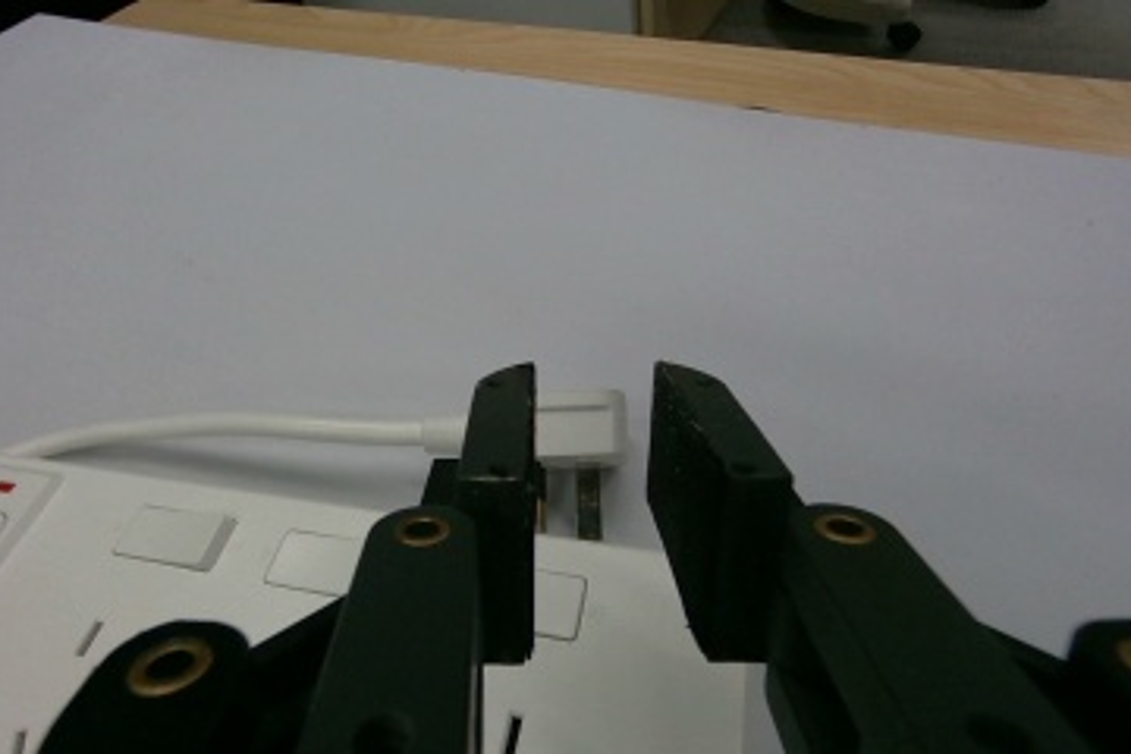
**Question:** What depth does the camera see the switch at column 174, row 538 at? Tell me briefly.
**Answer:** 16.6cm from the camera.

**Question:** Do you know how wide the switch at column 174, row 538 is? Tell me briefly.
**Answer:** The switch at column 174, row 538: about 1.4cm.

